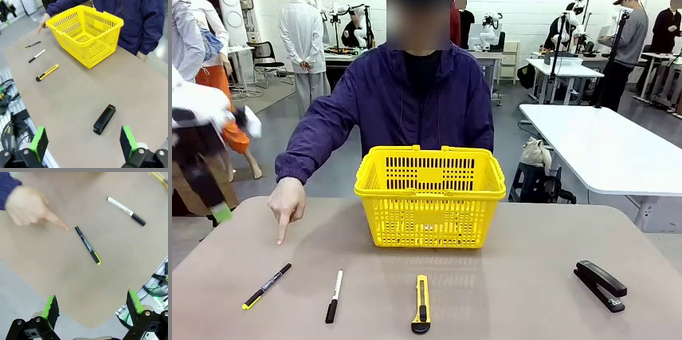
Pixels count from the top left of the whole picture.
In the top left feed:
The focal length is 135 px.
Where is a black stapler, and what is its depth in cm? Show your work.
Pixel: (104, 119)
Edge pixels: (95, 132), (113, 105)
Size in pixels = sqrt((113 - 95)**2 + (132 - 105)**2) = 32 px
Physical size ~ 12.0 cm
Depth = focal length * physical size / size in pixels = 135 * 12.0 / 32 = 50.6 cm
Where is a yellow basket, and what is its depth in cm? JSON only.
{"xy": [102, 50], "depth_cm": 60.8}
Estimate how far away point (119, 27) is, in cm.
55.4
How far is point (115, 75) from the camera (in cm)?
61.9
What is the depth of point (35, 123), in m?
0.554
